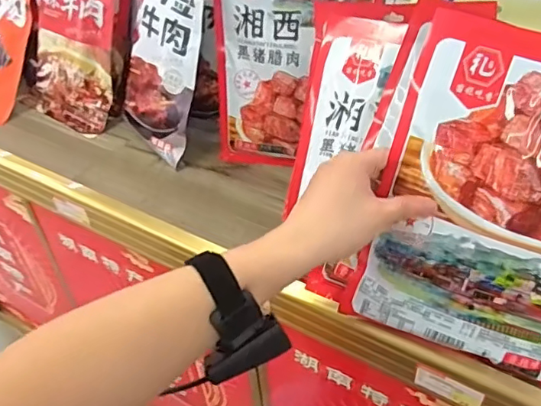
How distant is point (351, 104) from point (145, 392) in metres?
0.344

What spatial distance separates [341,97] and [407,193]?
0.164 meters

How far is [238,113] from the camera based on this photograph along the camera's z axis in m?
0.762

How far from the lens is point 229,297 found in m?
0.398

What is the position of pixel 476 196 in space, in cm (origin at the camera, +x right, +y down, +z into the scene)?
(17.6, -0.5, 43.4)

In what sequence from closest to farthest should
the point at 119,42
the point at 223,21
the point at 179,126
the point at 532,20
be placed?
1. the point at 532,20
2. the point at 223,21
3. the point at 179,126
4. the point at 119,42

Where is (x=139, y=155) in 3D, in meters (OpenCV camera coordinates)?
(-0.199, -0.074, 0.831)

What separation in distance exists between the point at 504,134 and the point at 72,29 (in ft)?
2.271

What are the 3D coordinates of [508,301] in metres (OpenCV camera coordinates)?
(0.213, 0.088, 0.454)

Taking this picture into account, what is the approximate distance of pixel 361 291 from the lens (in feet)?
1.693

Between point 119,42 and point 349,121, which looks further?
point 119,42

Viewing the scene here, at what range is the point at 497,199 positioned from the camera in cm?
42.8

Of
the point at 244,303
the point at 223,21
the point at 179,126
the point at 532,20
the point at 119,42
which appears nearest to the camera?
the point at 244,303

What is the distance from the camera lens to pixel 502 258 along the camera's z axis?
442 millimetres

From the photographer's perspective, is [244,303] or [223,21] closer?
[244,303]

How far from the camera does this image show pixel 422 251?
0.467 m

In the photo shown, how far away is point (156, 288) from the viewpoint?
408 millimetres

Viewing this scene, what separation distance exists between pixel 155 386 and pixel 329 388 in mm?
772

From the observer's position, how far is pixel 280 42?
690 millimetres

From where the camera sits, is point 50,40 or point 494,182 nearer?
point 494,182

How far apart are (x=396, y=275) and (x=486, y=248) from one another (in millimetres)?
86

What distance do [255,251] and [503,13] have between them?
0.378 meters

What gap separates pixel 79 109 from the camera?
89.0 centimetres
